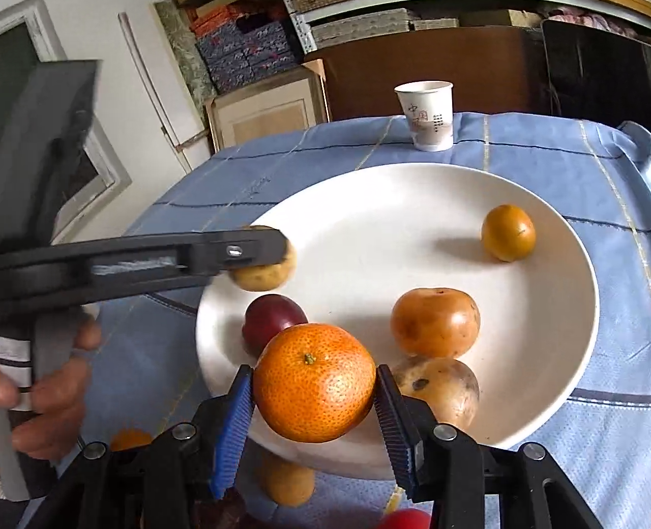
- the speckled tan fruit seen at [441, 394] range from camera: 0.109 m
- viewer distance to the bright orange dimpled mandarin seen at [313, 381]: 0.097 m
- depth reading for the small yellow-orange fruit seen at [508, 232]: 0.179 m
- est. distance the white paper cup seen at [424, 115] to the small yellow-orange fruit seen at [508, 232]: 0.226 m
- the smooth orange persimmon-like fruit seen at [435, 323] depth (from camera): 0.133 m
